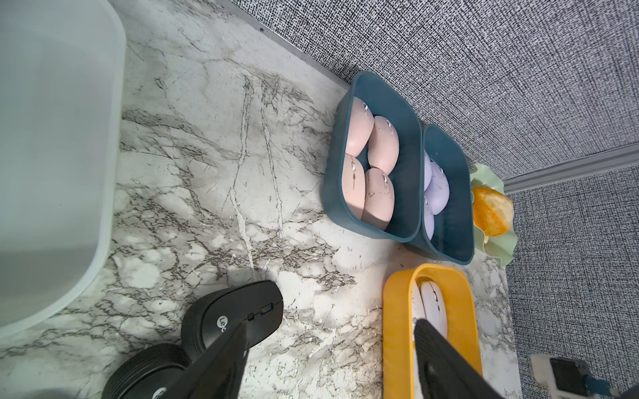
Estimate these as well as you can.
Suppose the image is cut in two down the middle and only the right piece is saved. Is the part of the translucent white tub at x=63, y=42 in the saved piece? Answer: no
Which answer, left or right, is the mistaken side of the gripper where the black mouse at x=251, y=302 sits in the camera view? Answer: right
